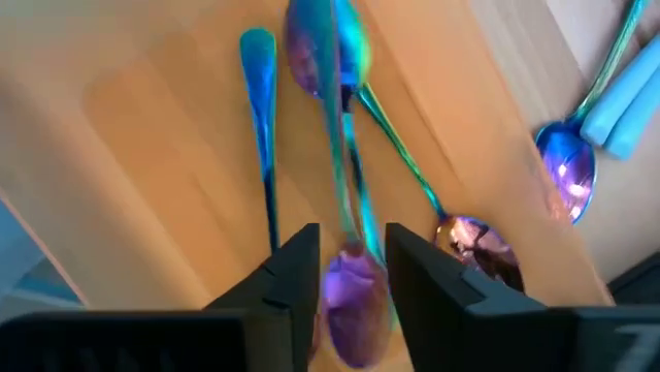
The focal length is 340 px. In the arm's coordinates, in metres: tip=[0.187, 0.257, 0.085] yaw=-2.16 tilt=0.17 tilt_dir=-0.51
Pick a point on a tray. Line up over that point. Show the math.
Tray: at (144, 164)
Going straight down, the gripper lands at: (349, 190)
Error right in the picture ≈ -0.115 m
Error up in the picture ≈ 0.014 m
Picture right, in the arm's axes = (cos(yaw), sin(yaw)) = (cos(-2.16), sin(-2.16)) = (-0.556, -0.831)
Picture up, in the arm's axes = (-sin(yaw), cos(yaw)) = (0.831, -0.556)
Move = error right · picture right + error up · picture up = -0.115 · (-0.556, -0.831) + 0.014 · (0.831, -0.556) = (0.076, 0.088) m
Target = tip + move = (0.187, 0.257) + (0.076, 0.088) = (0.263, 0.345) m
Distance to move = √(0.076² + 0.088²) = 0.116 m
Already lined up (within 0.02 m)? 0.116 ≥ 0.02, so no
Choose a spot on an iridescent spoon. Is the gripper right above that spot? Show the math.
Iridescent spoon: at (347, 223)
Going straight down, the gripper lands at: (349, 190)
Error right in the picture ≈ 0.000 m
Error up in the picture ≈ -0.019 m
Picture right, in the arm's axes = (cos(yaw), sin(yaw)) = (cos(-2.16), sin(-2.16)) = (-0.556, -0.831)
Picture up, in the arm's axes = (-sin(yaw), cos(yaw)) = (0.831, -0.556)
Move = error right · picture right + error up · picture up = 0.000 · (-0.556, -0.831) + (-0.019) · (0.831, -0.556) = (-0.016, 0.011) m
Target = tip + move = (0.187, 0.257) + (-0.016, 0.011) = (0.171, 0.268) m
Distance to move = √((-0.016)² + 0.011²) = 0.019 m
Lined up (within 0.02 m)? 0.019 < 0.02, so yes
